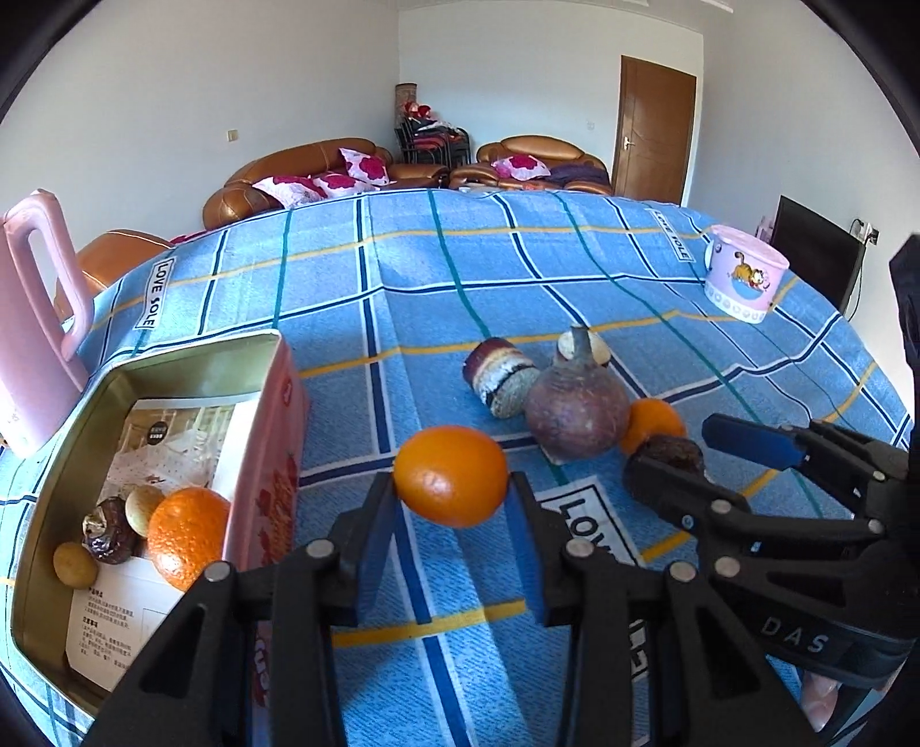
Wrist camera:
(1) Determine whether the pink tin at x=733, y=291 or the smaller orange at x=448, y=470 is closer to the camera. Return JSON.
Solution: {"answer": "smaller orange"}
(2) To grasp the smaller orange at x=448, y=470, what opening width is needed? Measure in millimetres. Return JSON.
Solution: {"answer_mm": 37}
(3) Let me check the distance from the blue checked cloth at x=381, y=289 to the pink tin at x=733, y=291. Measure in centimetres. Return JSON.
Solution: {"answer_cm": 35.6}
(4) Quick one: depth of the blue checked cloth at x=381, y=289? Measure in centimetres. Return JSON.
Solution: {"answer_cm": 26.5}
